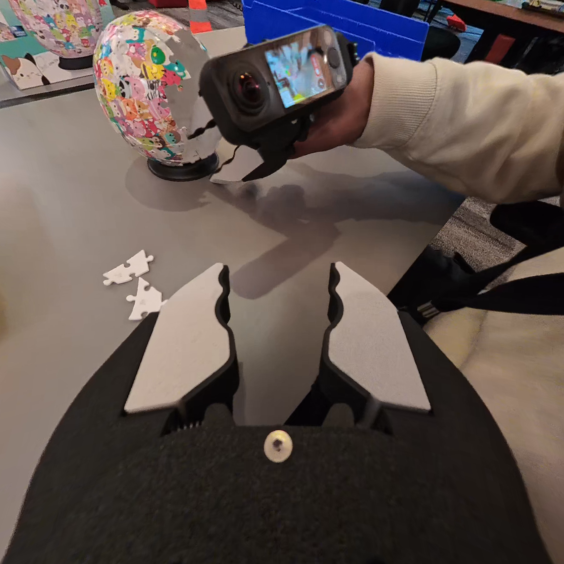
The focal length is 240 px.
Looking through the camera, the surface at (219, 152) is about 34.1 centimetres away.
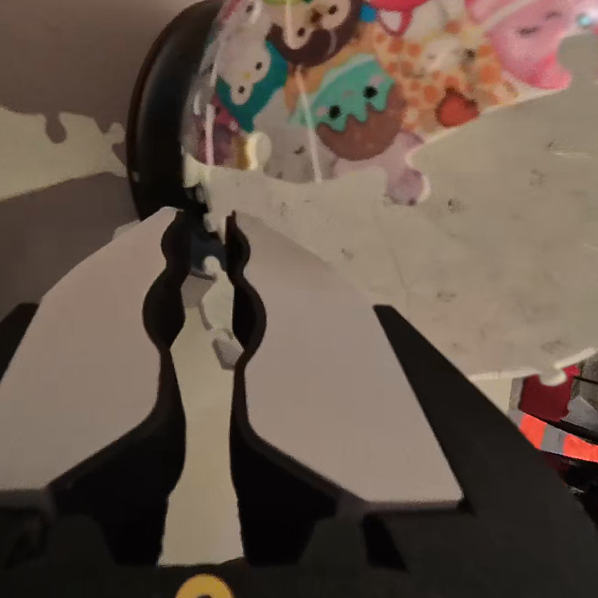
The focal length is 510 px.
Looking through the camera, the surface at (114, 249) is about 10.2 centimetres away.
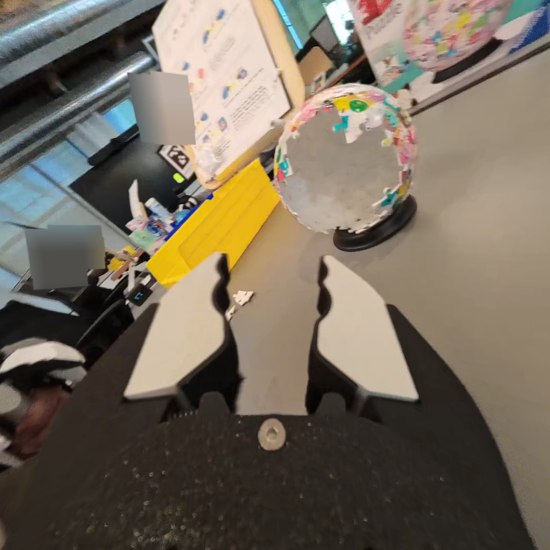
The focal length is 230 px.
Looking through the camera, the surface at (284, 50) is about 42.6 centimetres away.
